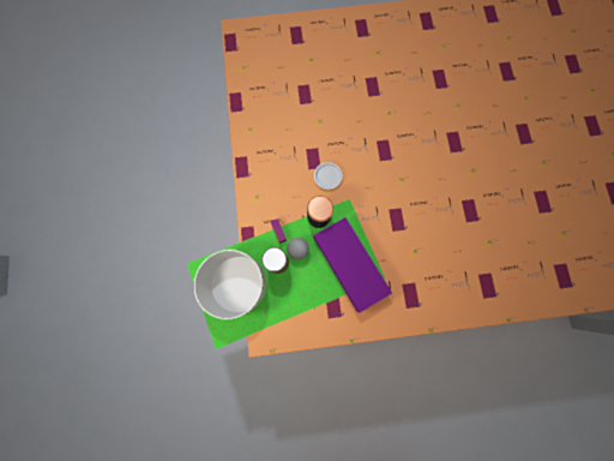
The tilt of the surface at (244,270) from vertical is 90 deg.
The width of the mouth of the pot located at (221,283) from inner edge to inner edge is 7 inches.
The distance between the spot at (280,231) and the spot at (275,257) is 5 inches.
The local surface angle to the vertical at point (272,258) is 90 deg.
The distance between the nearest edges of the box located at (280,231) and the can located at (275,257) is 1 inch.
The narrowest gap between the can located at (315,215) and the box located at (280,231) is 3 inches.
